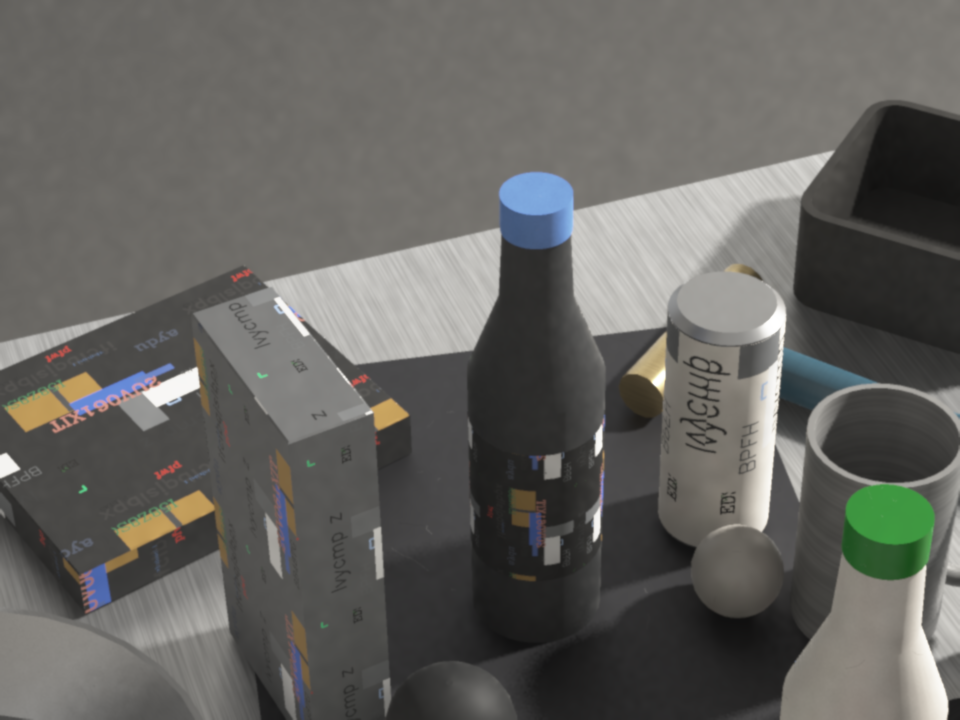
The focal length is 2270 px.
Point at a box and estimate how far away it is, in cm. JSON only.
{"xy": [294, 510], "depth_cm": 89.1}
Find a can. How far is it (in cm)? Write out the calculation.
Position in the image: (719, 404)
Opposite edges: (716, 529), (728, 272)
Size in the image = √((728 - 716)² + (529 - 272)²) = 257 px
Real size ≈ 12.6 cm
Distance = focal length × real size / size in the image = 2270 × 12.6 / 257 = 111.3 cm
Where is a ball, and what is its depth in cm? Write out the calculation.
Position in the image: (737, 571)
Opposite edges: (691, 571), (783, 571)
Size in the image = 783 - 691 = 92 px
Real size ≈ 4.2 cm
Distance = focal length × real size / size in the image = 2270 × 4.2 / 92 = 103.6 cm
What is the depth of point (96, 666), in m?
0.994
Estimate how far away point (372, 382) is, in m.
1.149
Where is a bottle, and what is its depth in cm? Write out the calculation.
Position in the image: (536, 429)
Opposite edges: (468, 407), (604, 407)
Size in the image = 604 - 468 = 136 px
Real size ≈ 5.8 cm
Distance = focal length × real size / size in the image = 2270 × 5.8 / 136 = 96.8 cm
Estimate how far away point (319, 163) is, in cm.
290.4
